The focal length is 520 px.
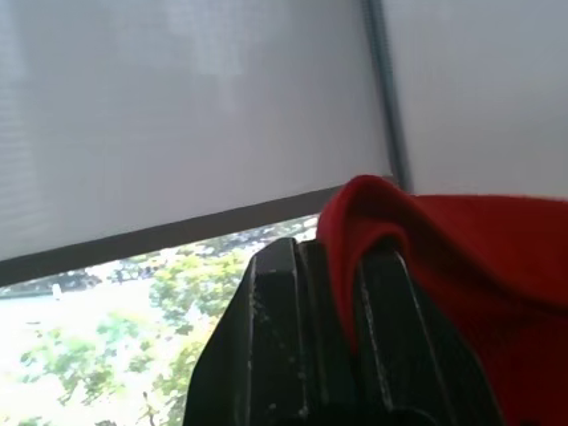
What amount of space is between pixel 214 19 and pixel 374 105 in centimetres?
31.6

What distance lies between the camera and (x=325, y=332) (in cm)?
6.8

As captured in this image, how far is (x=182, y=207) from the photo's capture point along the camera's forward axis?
0.77 metres

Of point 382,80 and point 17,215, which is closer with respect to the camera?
point 17,215

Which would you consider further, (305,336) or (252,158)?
(252,158)

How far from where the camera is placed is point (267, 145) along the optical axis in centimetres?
82.8

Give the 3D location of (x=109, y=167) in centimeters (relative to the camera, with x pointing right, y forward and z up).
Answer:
(-24.1, 71.6, 6.2)

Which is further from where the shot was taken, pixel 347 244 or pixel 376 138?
pixel 376 138

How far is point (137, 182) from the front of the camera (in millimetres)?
738

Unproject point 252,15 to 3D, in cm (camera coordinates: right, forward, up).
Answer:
(-4.8, 80.7, 30.4)

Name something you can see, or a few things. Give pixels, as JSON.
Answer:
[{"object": "shirt", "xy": [531, 303]}]

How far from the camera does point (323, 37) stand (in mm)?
864

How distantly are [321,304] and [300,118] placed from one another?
0.80 meters

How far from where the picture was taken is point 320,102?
86.9 centimetres

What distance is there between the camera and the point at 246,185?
0.82 meters

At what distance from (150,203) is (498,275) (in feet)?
2.29

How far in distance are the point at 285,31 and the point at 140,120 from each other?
27.7 centimetres

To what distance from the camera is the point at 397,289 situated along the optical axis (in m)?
0.07
